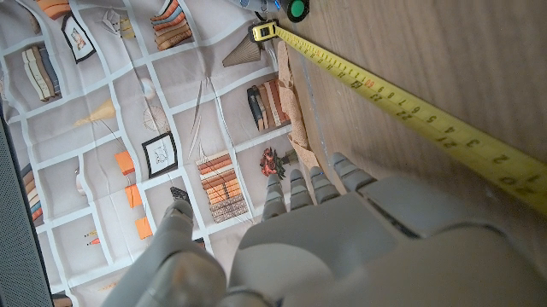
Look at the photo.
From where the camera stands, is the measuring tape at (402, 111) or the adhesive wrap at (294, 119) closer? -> The measuring tape
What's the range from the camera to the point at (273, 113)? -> Roughly 57.6 cm
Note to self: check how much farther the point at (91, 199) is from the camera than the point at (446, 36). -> Roughly 50.4 cm
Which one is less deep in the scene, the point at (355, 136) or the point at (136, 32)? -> The point at (355, 136)
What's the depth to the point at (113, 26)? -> Roughly 55.7 cm
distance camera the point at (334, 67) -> Roughly 17.8 cm
